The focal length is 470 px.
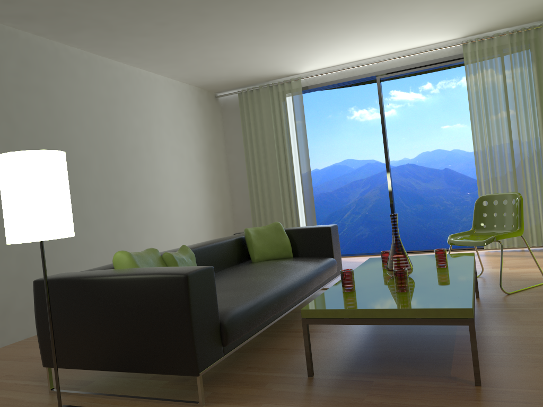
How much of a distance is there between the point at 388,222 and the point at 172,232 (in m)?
7.84

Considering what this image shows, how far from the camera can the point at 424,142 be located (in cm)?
1202

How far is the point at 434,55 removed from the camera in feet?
19.8

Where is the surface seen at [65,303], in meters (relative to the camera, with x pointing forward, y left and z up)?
(2.45, 1.08, -0.52)

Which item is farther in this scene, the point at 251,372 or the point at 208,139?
the point at 208,139

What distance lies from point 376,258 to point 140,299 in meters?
2.16

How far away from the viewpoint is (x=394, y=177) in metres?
12.3

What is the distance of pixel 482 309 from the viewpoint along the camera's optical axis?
3.27 m

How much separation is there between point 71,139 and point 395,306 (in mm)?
3571

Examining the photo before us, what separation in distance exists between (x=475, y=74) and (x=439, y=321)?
4.53 m

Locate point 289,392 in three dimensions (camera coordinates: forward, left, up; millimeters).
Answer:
(2221, -84, -895)

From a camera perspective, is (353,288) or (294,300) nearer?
(353,288)

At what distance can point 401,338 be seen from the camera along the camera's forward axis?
112 inches

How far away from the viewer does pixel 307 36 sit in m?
5.10

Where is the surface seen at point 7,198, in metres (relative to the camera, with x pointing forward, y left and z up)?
(2.04, 1.15, 0.02)

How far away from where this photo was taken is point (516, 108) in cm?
555

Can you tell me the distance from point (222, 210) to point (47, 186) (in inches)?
196

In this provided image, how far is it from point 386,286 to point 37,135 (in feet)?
10.8

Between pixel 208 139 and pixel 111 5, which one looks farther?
pixel 208 139

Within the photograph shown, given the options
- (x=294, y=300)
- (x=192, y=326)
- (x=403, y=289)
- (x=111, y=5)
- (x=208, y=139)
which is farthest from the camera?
(x=208, y=139)

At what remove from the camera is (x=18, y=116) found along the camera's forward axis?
4012 millimetres

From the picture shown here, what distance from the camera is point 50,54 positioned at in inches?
173

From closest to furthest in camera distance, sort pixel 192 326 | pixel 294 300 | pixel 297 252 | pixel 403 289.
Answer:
pixel 192 326, pixel 403 289, pixel 294 300, pixel 297 252
